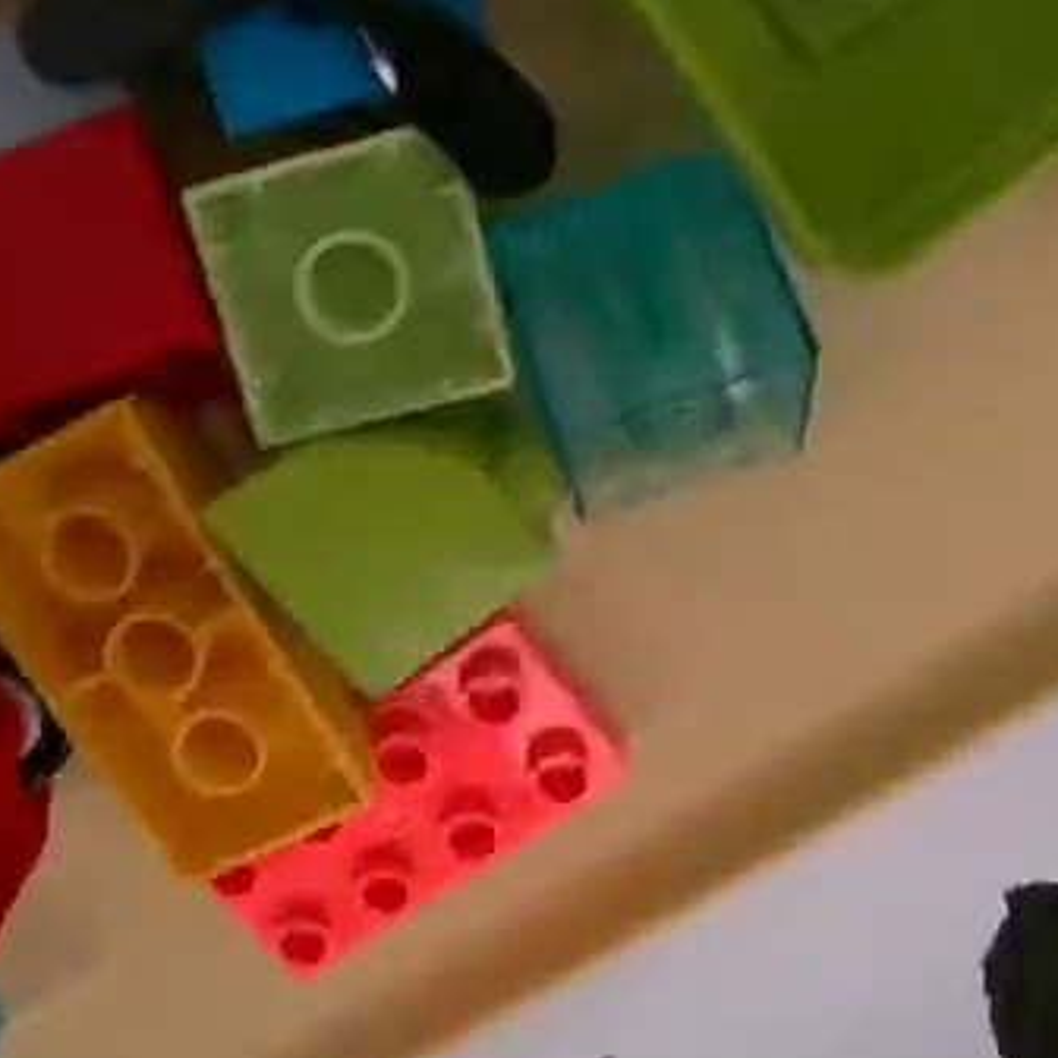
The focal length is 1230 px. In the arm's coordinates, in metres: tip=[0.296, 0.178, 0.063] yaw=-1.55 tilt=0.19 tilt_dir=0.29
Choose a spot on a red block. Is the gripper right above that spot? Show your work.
Red block: pixel (489, 750)
Where the gripper would land: (423, 660)
Offset right in the picture ≈ 0.009 m
Offset up in the picture ≈ -0.024 m
Picture right, in the arm's axes = (cos(yaw), sin(yaw)) = (cos(-1.55), sin(-1.55)) = (0.021, -1.000)
Picture up, in the arm's axes = (-sin(yaw), cos(yaw)) = (1.000, 0.021)
Move = offset right × picture right + offset up × picture up = 0.009 × (0.021, -1.000) + (-0.024) × (1.000, 0.021) = (-0.024, -0.010) m
Target = tip + move = (0.296, 0.178) + (-0.024, -0.010) = (0.272, 0.168) m
Distance to move = √((-0.024)² + (-0.010)²) = 0.026 m
Lined up (within 0.02 m)? 0.026 ≥ 0.02, so no
